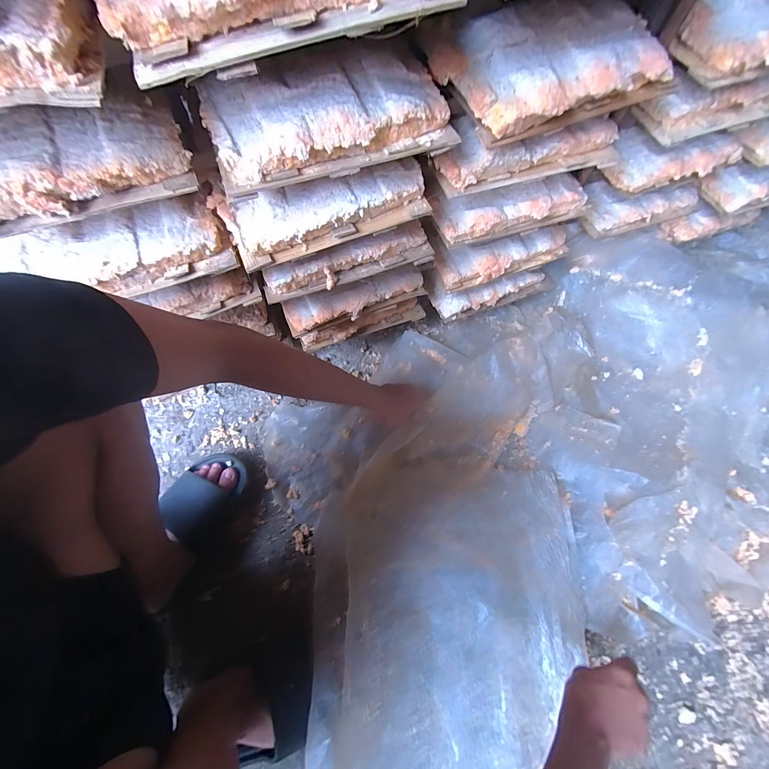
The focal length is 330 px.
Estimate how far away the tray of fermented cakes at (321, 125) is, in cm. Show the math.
Edges: (210, 139), (433, 82)
Real size ≈ 21.8 cm
Size in pixels = √((433 − 210)² + (139 − 82)²) = 230 px
Depth = focal length × real size / size in pixels = 330 × 21.8 / 230 = 31.3 cm
